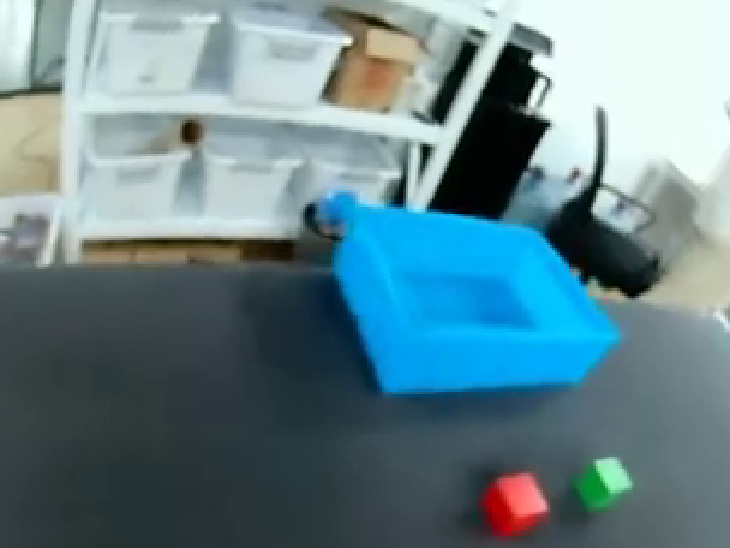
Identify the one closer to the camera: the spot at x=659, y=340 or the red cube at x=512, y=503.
red cube at x=512, y=503
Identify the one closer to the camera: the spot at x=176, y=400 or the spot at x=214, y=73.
spot at x=176, y=400
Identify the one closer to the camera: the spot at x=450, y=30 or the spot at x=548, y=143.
spot at x=450, y=30
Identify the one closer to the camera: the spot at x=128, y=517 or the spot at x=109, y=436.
spot at x=128, y=517
